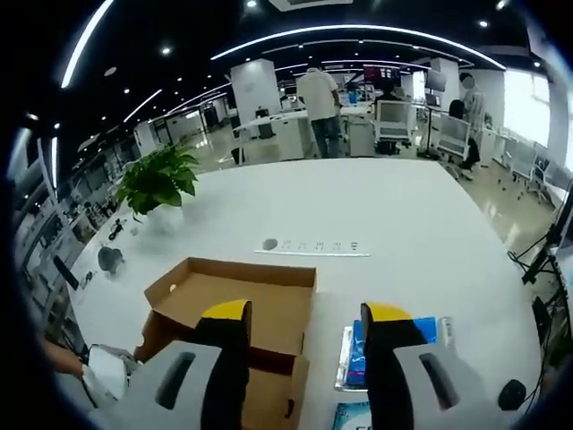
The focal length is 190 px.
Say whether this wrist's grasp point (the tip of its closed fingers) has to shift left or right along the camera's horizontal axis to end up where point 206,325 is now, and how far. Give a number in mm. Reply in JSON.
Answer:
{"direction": "left", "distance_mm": 55}

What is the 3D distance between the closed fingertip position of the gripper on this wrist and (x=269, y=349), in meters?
0.140

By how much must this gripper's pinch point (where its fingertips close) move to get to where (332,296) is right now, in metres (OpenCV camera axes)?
(0.049, 0.095, 0.212)

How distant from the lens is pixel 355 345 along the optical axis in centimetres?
20.8

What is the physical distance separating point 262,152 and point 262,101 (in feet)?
7.114

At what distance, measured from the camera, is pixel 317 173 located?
31.16 inches

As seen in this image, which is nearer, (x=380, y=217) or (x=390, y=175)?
(x=380, y=217)

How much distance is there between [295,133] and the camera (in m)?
2.850

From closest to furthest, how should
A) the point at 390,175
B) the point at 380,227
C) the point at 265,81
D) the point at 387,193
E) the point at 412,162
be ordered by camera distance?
the point at 380,227 → the point at 387,193 → the point at 390,175 → the point at 412,162 → the point at 265,81

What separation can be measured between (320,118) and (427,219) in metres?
2.249

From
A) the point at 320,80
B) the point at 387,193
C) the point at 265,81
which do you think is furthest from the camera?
the point at 265,81

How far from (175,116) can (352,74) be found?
6.075 metres

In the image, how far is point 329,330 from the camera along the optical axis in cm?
28.6

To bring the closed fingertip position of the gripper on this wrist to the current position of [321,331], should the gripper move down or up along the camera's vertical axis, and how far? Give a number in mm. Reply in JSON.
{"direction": "down", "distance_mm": 142}

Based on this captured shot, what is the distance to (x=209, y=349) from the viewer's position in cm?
5.2

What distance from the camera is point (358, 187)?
64.8 cm

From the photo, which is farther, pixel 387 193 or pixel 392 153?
pixel 392 153

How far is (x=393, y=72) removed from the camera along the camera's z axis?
2.038 m

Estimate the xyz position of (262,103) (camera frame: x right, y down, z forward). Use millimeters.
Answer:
(-1127, -3354, 4651)

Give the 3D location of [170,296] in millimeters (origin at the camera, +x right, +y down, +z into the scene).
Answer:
(-261, 155, 285)

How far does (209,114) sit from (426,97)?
6049mm

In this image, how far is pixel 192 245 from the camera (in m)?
0.528

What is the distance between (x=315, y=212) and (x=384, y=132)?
212.3 cm

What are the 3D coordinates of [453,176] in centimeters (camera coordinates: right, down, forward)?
(220.9, -61.3, 203.5)

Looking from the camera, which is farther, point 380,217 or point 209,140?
point 209,140

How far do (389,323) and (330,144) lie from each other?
2.768m

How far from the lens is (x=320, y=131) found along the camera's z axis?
245.0cm
